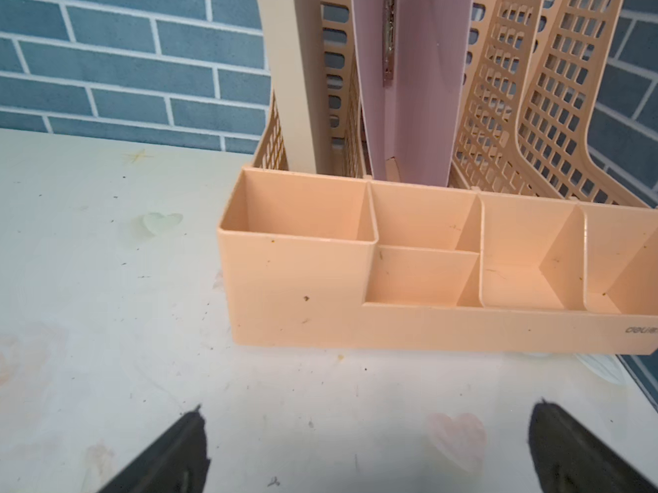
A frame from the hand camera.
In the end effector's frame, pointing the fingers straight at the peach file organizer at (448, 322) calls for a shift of 0.059 meters right and 0.066 meters down.
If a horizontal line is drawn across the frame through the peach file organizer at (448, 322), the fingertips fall below it.
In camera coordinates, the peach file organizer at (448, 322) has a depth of 0.223 meters.
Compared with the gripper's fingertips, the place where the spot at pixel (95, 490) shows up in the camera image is lower.
